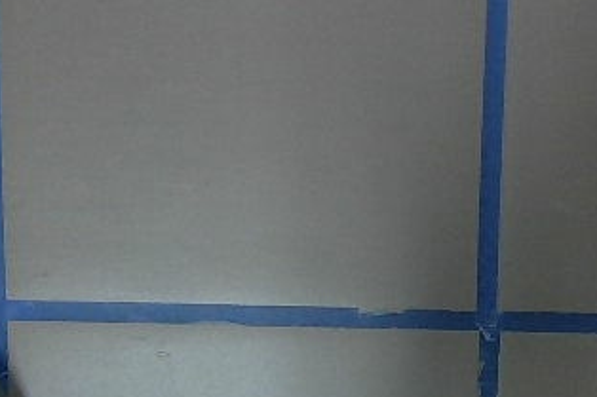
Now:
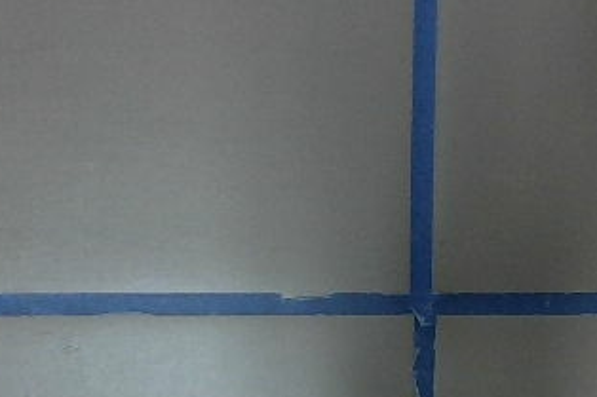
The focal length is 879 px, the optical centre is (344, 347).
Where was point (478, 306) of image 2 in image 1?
[539, 324]
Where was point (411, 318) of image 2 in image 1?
[477, 333]
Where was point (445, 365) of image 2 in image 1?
[508, 378]
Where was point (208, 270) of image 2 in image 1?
[292, 285]
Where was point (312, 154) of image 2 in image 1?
[391, 182]
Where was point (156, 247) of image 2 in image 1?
[246, 263]
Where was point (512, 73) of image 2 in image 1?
[575, 112]
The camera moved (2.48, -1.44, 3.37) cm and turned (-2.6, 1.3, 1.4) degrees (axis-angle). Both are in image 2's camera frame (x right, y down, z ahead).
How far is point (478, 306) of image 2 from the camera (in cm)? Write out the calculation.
In image 1: (539, 324)
Lens distortion: small
Without the rotation = (539, 324) rotated by (2.6, -1.3, -1.4) degrees = (518, 280)
Disparity in x = 518 − 478 = 40 px
Pixels from centre = 518 − 344 = 174 px
Depth = (focal length × move right − pixels from centre × move ahead) / disparity = (879 × 2.48 − 174 × 3.37) / 40 = (2179.92 − 586.38) / 40 = 1593.54 / 40 = 39.8 cm
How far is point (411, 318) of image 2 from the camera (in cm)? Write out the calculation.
In image 1: (477, 333)
Lens distortion: small
Without the rotation = (477, 333) rotated by (2.6, -1.3, -1.4) degrees = (456, 290)
Disparity in x = 456 − 411 = 45 px
Pixels from centre = 456 − 344 = 112 px
Depth = (focal length × move right − pixels from centre × move ahead) / disparity = (879 × 2.48 − 112 × 3.37) / 45 = (2179.92 − 377.44) / 45 = 1802.48 / 45 = 40.1 cm
